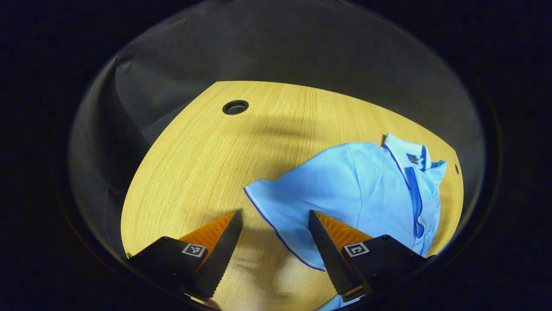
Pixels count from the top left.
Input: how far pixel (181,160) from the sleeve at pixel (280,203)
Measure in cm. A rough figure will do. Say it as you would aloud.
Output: Eighteen centimetres.
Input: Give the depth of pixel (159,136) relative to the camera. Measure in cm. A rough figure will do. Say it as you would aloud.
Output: Twenty-three centimetres.
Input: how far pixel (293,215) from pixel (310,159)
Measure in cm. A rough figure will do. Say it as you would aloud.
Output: Nine centimetres.
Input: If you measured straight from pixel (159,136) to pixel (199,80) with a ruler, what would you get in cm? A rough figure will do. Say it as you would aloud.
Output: Twenty-two centimetres.
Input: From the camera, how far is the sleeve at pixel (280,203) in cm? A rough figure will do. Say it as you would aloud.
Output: Fifteen centimetres.
